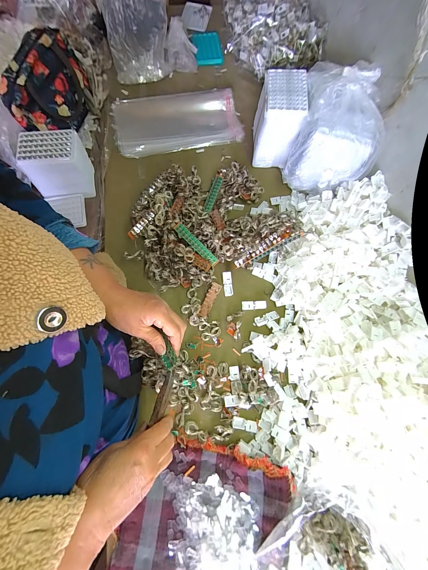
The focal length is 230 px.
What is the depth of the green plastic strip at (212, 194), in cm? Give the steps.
Opposite edges: (220, 175), (205, 212)
True size ≈ 10.1 cm
Size in the image = √((220 - 205)² + (212 - 175)²) = 40 px
Depth = focal length × true size / size in the image = 230 × 10.1 / 40 = 58.1 cm
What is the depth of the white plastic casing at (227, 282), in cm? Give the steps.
Opposite edges: (226, 271), (229, 296)
True size ≈ 5.9 cm
Size in the image = √((229 - 226)² + (296 - 271)²) = 25 px
Depth = focal length × true size / size in the image = 230 × 5.9 / 25 = 54.3 cm
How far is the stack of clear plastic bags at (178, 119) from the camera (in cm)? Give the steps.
Opposite edges: (114, 132), (237, 114)
True size ≈ 34.5 cm
Size in the image = √((237 - 114)² + (132 - 114)²) = 124 px
Depth = focal length × true size / size in the image = 230 × 34.5 / 124 = 64.0 cm
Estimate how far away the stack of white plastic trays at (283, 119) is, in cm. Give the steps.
Opposite edges: (291, 69), (268, 168)
True size ≈ 25.0 cm
Size in the image = √((291 - 268)² + (168 - 69)²) = 102 px
Depth = focal length × true size / size in the image = 230 × 25.0 / 102 = 56.4 cm
